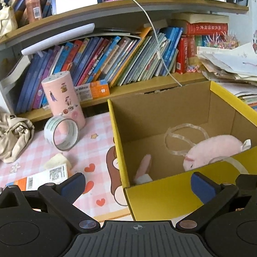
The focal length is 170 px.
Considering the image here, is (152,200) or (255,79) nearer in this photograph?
(152,200)

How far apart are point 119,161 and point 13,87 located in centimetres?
55.0

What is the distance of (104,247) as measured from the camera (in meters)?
0.05

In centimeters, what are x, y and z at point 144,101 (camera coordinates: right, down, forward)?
(3.3, -5.5, 35.0)

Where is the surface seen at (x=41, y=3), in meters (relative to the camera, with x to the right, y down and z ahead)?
(-0.271, -0.378, 0.369)

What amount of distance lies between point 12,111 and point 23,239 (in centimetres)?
62.0

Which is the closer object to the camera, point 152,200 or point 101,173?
point 152,200

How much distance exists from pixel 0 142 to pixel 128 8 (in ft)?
1.80

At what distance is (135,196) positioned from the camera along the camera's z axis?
0.573 ft

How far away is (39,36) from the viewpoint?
56.9 cm

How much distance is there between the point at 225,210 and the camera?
6.8cm

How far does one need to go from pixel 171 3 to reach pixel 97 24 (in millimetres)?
264

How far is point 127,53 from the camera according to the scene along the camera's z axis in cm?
53.7

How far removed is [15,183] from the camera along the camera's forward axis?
272 mm

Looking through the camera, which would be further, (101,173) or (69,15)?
(69,15)

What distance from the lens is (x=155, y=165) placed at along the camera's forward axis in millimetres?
329

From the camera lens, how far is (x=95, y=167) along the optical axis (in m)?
0.35
